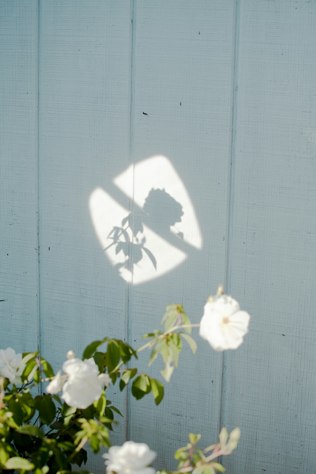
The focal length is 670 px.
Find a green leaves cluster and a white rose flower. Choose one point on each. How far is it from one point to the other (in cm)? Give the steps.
Green leaves cluster: at (171, 339), depth ≈ 111.7 cm
White rose flower: at (223, 323), depth ≈ 105.8 cm
Offset across the image ≈ 8.9 cm
Depth offset = 111.7 − 105.8 = 5.9 cm
Straight-line distance = √(offset across the image² + depth offset²) = √(8.9² + 5.9²) = 10.7 cm
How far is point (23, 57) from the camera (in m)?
1.501
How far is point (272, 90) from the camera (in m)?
1.337
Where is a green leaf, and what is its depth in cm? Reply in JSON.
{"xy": [174, 347], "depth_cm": 110.4}
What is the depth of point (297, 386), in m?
1.399
